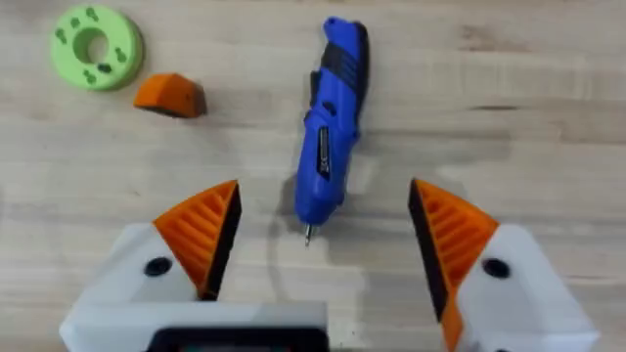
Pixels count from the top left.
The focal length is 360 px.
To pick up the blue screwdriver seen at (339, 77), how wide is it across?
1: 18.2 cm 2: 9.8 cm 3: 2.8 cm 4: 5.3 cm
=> 4
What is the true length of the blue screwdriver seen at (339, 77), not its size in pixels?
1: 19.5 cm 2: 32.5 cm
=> 1
